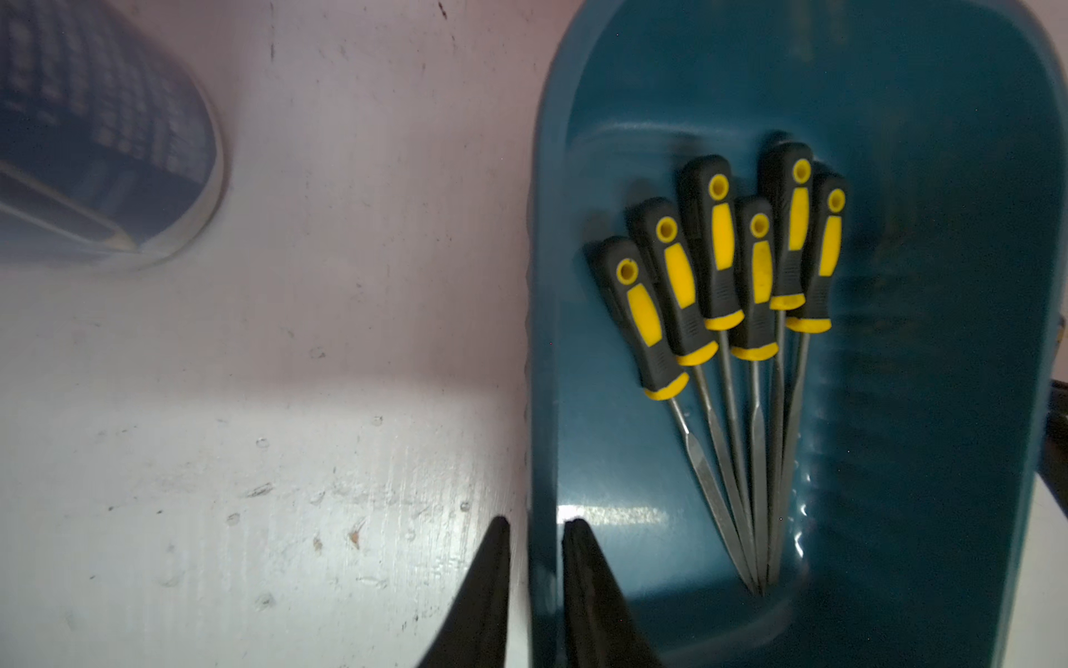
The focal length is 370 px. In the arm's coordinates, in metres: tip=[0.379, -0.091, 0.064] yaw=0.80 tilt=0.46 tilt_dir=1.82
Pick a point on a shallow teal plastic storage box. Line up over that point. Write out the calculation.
Shallow teal plastic storage box: pixel (918, 89)
Where the gripper would land: (535, 540)
Error right in the picture ≈ 0.125 m
Error up in the picture ≈ 0.119 m
Picture right, in the arm's axes = (cos(yaw), sin(yaw)) = (cos(0.80), sin(0.80)) = (0.697, 0.717)
Picture up, in the arm's axes = (-sin(yaw), cos(yaw)) = (-0.717, 0.697)
Move = error right × picture right + error up × picture up = 0.125 × (0.697, 0.717) + 0.119 × (-0.717, 0.697) = (0.002, 0.173) m
Goal = tip + move = (0.379, -0.091) + (0.002, 0.173) = (0.381, 0.082) m
Distance to move = √(0.002² + 0.173²) = 0.173 m
Lined up to begin with (within 0.02 m)? 0.173 ≥ 0.02, so no
